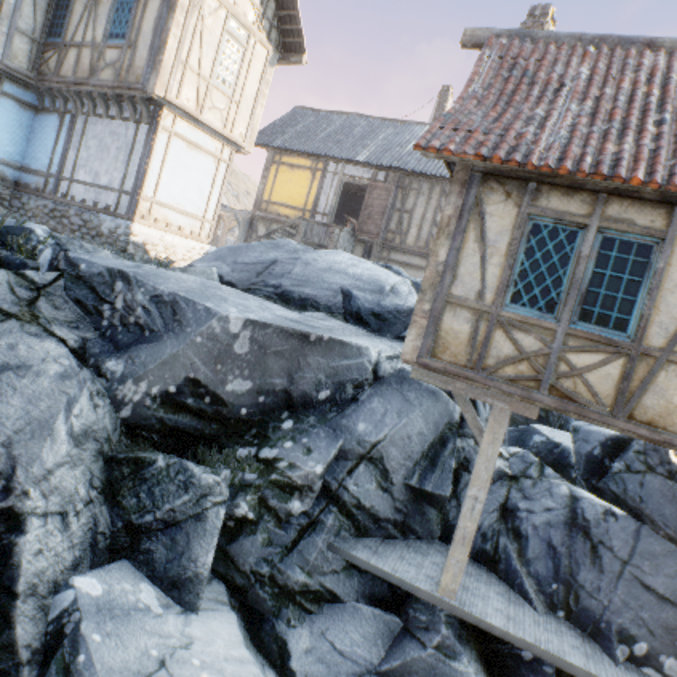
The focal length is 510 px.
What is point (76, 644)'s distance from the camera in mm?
5559

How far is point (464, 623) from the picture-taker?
8143mm

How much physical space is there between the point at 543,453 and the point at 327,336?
6234mm

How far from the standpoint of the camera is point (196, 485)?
7112 mm

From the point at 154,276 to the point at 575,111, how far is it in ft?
21.9

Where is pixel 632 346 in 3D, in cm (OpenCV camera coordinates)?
(366, 7, 669)

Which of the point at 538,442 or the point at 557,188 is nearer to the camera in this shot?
the point at 557,188

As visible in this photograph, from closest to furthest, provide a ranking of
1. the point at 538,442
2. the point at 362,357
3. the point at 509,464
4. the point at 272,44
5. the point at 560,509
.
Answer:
1. the point at 362,357
2. the point at 560,509
3. the point at 509,464
4. the point at 538,442
5. the point at 272,44

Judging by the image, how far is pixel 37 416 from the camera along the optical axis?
6.11 m

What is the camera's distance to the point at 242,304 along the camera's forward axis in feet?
26.7

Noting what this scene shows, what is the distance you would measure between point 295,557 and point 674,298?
248 inches

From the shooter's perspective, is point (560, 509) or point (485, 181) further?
point (560, 509)

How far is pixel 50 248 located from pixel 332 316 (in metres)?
4.84

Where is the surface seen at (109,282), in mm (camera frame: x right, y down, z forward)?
(-3311, -818, 7141)

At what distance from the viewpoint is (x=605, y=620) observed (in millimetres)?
7873

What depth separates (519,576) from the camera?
8557 mm

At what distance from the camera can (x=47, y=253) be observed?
7.26 m

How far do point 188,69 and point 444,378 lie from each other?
385 inches

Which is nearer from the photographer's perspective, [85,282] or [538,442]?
[85,282]

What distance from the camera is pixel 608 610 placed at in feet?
26.0

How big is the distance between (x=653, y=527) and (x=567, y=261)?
5568mm

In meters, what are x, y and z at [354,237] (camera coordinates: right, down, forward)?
(0.58, -4.04, 20.09)

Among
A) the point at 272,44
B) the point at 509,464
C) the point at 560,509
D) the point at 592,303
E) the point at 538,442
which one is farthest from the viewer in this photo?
the point at 272,44
